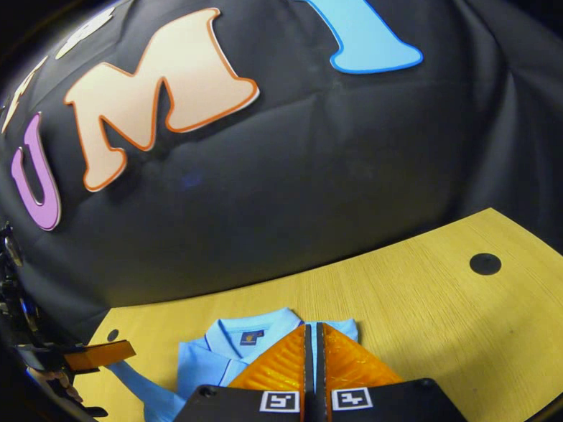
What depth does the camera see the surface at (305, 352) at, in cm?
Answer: 9.6 centimetres
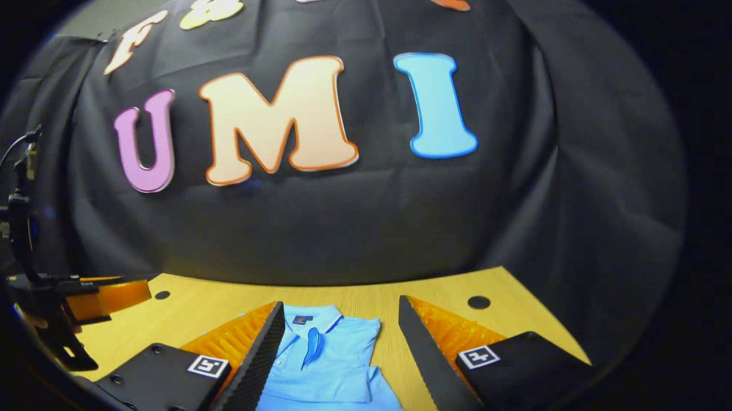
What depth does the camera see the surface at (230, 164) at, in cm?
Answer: 44.5 centimetres
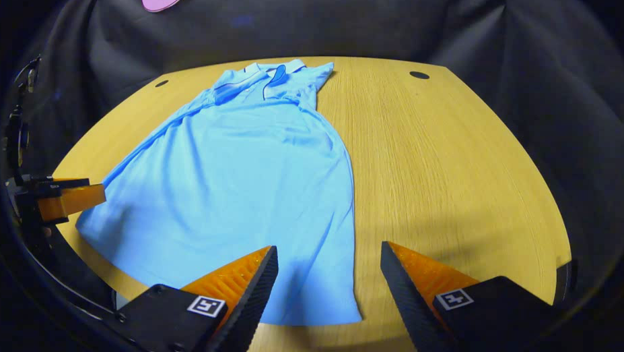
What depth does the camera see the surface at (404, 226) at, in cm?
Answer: 18.8 centimetres
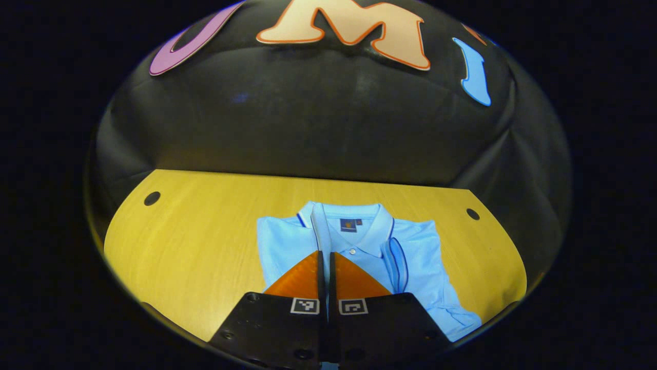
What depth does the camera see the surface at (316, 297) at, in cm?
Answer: 7.1 centimetres
